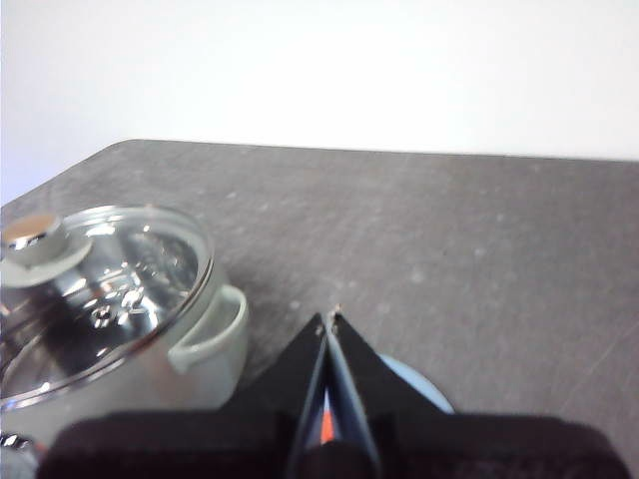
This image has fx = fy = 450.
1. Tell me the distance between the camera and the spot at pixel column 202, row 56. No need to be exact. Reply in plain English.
Maybe 0.85 meters.
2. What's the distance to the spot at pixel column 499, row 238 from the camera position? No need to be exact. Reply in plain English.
Close to 0.56 meters.
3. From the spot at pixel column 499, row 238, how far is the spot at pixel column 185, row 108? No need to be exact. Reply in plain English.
It's about 0.69 meters.
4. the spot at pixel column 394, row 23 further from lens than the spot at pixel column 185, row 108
No.
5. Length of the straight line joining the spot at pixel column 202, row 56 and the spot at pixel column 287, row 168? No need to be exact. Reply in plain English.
Around 0.28 meters, point to point.
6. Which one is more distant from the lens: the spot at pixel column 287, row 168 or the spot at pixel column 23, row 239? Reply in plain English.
The spot at pixel column 287, row 168 lies farther out.
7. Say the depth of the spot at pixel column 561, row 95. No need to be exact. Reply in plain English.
Somewhere near 0.66 meters.
